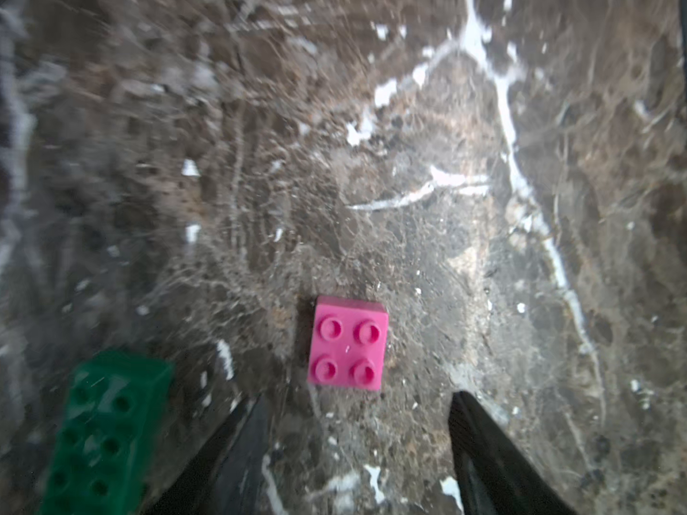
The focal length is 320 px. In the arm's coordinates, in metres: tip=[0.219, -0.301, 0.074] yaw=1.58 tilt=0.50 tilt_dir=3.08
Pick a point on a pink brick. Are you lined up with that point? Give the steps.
Pink brick: at (346, 341)
Going straight down, the gripper lands at: (348, 352)
Offset right in the image: about -0.001 m
Offset up in the image: about 0.004 m
Image right, in the arm's axes = (cos(yaw), sin(yaw)) = (cos(1.58), sin(1.58)) = (-0.009, 1.000)
Image up, in the arm's axes = (-sin(yaw), cos(yaw)) = (-1.000, -0.009)
Move = offset right * image right + offset up * image up = -0.001 * (-0.009, 1.000) + 0.004 * (-1.000, -0.009) = (-0.004, -0.001) m
New position = tip + move = (0.219, -0.301) + (-0.004, -0.001) = (0.215, -0.302) m
Length of the move = sqrt((-0.004)^2 + (-0.001)^2) = 0.004 m
Lined up (within 0.02 m)? 0.004 < 0.02, so yes
